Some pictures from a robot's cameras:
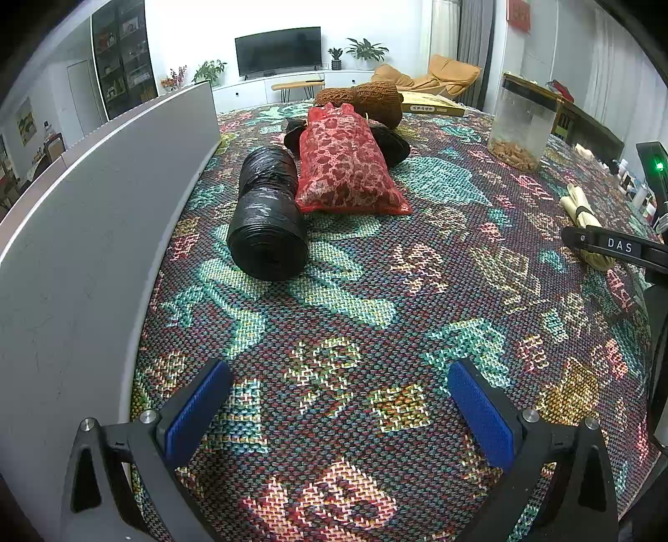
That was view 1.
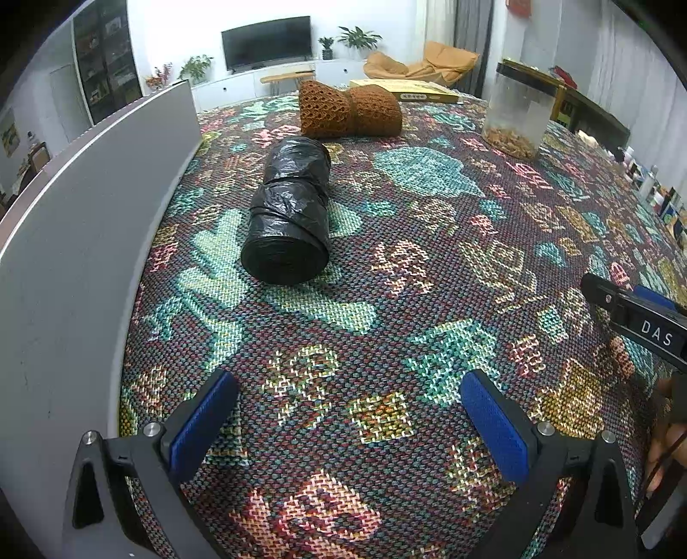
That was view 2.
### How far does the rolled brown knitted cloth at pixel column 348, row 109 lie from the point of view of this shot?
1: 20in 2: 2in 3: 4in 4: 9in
4

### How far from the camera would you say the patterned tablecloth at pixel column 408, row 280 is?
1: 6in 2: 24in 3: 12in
1

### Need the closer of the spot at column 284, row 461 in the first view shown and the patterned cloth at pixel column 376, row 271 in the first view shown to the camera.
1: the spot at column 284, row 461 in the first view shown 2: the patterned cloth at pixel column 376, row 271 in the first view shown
1

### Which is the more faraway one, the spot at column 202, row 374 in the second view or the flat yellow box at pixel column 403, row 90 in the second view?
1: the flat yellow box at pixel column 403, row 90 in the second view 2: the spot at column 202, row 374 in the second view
1

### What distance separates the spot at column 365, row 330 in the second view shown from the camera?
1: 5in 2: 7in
1

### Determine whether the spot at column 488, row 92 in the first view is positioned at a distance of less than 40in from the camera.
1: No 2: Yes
1

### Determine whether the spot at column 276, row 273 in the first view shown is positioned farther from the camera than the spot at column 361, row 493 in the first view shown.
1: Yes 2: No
1

